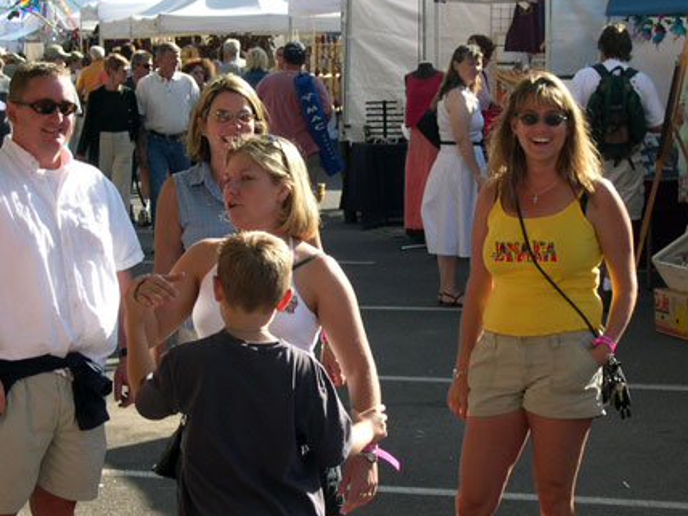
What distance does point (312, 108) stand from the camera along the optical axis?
1338 cm

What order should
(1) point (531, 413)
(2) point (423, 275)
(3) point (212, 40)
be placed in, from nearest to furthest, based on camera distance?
(1) point (531, 413) → (2) point (423, 275) → (3) point (212, 40)

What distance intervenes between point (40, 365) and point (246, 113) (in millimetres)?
1162

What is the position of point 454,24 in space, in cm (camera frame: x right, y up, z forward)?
(134, 284, 1757)

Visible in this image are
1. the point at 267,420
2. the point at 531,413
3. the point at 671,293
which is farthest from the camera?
the point at 671,293

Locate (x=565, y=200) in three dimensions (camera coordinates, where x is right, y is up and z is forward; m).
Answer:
(0.70, 0.18, 4.57)

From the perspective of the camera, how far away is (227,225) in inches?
184

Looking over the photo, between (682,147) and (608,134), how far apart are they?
0.56m

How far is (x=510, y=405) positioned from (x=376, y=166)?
444 inches

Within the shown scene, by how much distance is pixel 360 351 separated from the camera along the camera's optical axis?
151 inches

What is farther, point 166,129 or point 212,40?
point 212,40

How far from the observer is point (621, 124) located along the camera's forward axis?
11.0 metres

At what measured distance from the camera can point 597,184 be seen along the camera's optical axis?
15.0ft

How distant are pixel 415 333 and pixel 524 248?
558 centimetres

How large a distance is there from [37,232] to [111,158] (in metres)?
10.7

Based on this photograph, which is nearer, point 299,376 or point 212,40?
point 299,376

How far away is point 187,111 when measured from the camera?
14.4 meters

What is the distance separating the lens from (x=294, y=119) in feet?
44.3

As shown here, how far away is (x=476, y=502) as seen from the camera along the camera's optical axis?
446 cm

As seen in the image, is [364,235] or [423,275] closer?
[423,275]

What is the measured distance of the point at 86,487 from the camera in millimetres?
4178

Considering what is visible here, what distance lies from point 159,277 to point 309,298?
423 millimetres

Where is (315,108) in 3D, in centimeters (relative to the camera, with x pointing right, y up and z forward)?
(-26, 139, 1339)
